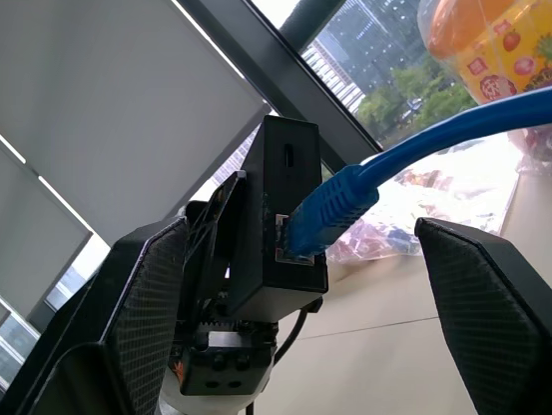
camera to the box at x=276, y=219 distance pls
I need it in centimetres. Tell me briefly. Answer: The box at x=276, y=219 sits 12.4 centimetres from the camera.
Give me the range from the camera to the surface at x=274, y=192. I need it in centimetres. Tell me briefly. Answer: The camera is separated from the surface at x=274, y=192 by 13.0 centimetres.
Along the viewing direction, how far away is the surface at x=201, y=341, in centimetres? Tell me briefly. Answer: The surface at x=201, y=341 has a depth from the camera of 17.2 centimetres.
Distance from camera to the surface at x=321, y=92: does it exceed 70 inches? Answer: No
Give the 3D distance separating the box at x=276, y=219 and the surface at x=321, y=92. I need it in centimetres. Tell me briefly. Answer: Taking depth into account, the box at x=276, y=219 and the surface at x=321, y=92 are 87.5 centimetres apart.
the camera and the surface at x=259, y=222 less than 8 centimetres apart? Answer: No
